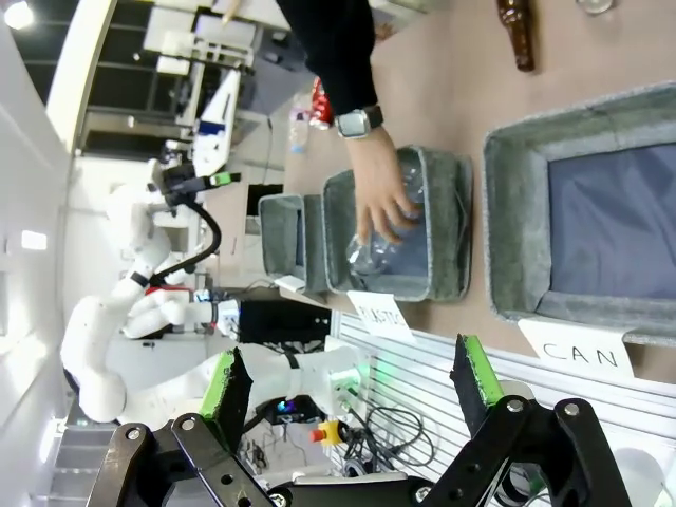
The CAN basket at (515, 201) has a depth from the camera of 17.4 inches.
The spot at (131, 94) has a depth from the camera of 202.5 inches.
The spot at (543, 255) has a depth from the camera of 17.0 inches.
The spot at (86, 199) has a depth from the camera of 198.2 inches.
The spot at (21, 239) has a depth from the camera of 113.1 inches.
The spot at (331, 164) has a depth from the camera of 36.9 inches.
